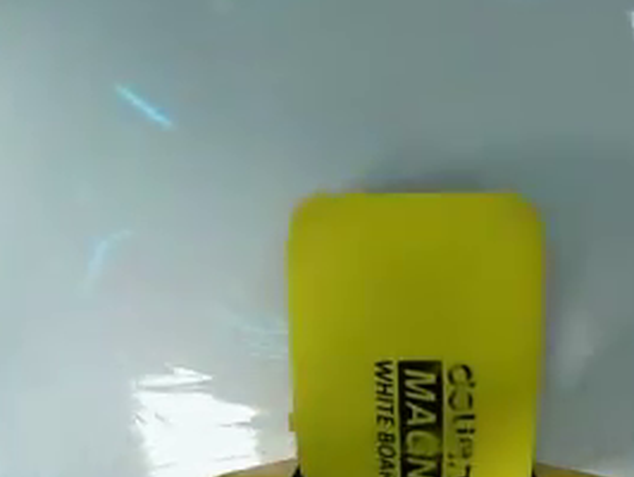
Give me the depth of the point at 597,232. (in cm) About 10.9 cm.
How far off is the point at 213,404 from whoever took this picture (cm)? About 12.8 cm.
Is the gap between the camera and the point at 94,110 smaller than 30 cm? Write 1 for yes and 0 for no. 1
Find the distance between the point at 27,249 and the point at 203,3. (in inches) About 3.6 in.
